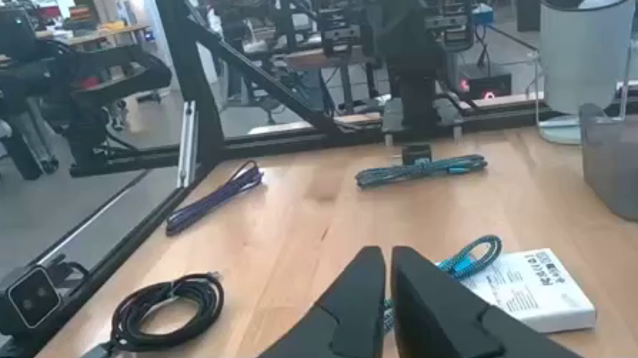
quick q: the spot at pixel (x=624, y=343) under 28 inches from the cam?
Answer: yes
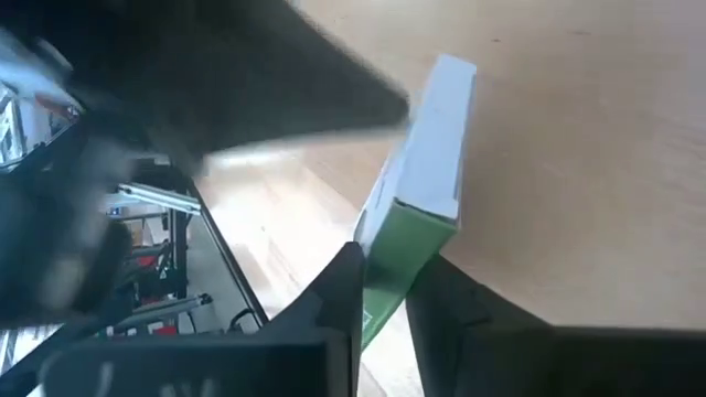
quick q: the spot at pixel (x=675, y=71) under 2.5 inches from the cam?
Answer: no
